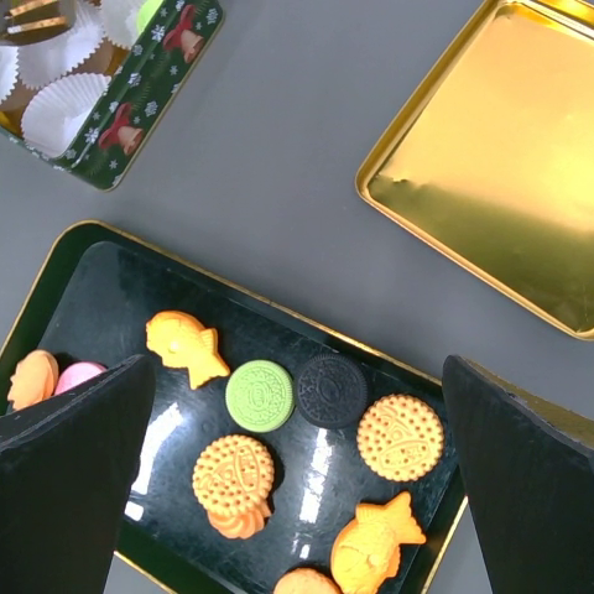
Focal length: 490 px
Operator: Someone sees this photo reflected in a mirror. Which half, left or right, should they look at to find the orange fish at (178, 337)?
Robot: right
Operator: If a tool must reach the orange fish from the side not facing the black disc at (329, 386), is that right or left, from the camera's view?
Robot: left
